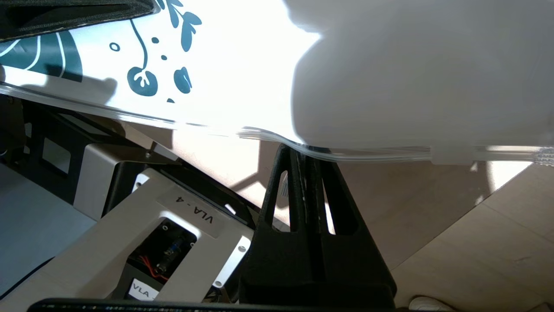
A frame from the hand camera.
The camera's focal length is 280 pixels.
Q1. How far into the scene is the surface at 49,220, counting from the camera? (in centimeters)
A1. 94.9

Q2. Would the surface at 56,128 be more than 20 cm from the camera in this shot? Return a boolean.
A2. True

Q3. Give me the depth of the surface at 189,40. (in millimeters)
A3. 146

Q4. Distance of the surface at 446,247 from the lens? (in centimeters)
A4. 103.4

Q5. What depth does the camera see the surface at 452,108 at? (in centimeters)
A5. 13.1

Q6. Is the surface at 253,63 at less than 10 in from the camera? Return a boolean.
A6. True

